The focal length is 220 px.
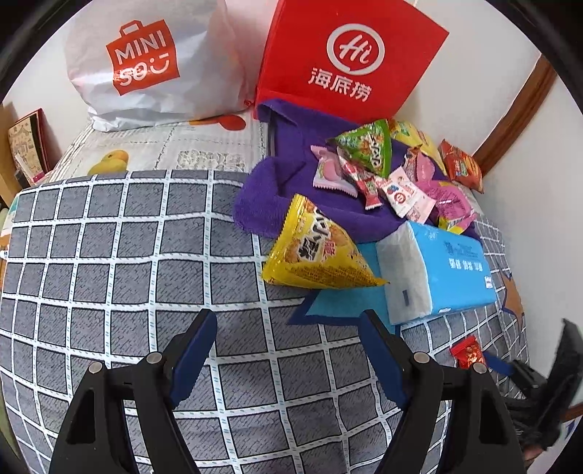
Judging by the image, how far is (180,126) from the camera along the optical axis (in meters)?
0.24

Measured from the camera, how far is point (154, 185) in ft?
0.57

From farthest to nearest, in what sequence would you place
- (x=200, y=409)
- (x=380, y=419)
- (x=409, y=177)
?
1. (x=409, y=177)
2. (x=380, y=419)
3. (x=200, y=409)

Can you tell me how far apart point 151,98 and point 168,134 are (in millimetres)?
59

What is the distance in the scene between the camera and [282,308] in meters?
0.17

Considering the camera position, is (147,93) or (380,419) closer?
(380,419)

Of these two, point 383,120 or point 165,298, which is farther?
point 383,120

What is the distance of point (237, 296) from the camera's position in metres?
0.16

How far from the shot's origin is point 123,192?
162 millimetres

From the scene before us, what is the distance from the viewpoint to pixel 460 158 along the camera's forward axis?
423 millimetres

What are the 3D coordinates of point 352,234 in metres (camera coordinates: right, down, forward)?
(0.058, -0.016, 0.193)

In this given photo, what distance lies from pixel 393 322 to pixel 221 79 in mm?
345

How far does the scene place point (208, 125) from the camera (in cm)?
25.4

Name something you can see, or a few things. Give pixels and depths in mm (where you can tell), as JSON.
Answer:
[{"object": "yellow chip bag", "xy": [317, 255], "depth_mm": 153}, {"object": "red bag", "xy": [346, 62]}, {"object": "white bag", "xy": [146, 66]}, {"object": "purple towel", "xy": [288, 182], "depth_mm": 229}]

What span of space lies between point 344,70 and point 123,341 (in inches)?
15.35

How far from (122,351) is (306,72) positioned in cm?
36.8

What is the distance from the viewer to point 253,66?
0.26m

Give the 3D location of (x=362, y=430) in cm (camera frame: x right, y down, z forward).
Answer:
(6.0, 14.2, 13.1)
